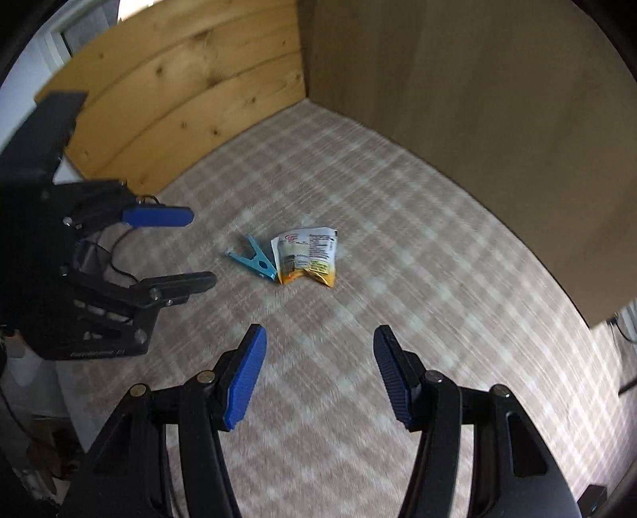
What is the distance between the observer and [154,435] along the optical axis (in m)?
0.05

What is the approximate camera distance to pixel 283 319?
0.20m

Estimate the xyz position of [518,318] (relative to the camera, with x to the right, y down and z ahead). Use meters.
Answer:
(0.195, 0.052, 0.178)

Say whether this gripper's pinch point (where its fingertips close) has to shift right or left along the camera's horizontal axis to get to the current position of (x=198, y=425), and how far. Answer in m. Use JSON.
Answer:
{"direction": "left", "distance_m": 0.035}

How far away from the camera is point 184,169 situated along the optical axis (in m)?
0.30

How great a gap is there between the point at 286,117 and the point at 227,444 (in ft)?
1.38

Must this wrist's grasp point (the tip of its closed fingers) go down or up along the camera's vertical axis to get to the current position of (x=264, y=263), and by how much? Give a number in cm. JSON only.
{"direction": "up", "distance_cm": 3.9}

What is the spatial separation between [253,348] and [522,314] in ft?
0.80

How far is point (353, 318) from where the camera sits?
19.9 cm

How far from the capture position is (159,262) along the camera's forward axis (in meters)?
0.24

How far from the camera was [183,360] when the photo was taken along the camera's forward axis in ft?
0.64

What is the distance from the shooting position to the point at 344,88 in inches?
10.98

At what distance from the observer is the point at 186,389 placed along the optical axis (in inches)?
2.58

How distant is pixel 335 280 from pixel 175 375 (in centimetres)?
18.1

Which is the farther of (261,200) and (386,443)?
(261,200)

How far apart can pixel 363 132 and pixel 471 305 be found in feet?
0.83

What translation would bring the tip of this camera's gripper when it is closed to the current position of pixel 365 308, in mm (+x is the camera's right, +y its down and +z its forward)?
(37, 0, 72)

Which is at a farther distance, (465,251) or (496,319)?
(465,251)

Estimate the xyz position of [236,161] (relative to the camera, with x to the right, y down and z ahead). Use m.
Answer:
(-0.112, -0.139, 0.296)

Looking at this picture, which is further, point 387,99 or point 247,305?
point 387,99

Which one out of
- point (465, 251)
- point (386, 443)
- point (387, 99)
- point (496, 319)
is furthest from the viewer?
point (387, 99)

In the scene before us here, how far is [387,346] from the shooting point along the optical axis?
9.7 centimetres

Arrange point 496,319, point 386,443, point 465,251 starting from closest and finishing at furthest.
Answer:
point 386,443 < point 496,319 < point 465,251

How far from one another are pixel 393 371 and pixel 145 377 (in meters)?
0.25

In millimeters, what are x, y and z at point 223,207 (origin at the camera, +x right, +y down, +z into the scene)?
(-112, -67, 264)

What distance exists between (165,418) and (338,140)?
1.071 ft

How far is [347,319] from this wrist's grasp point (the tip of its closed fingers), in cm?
7.4
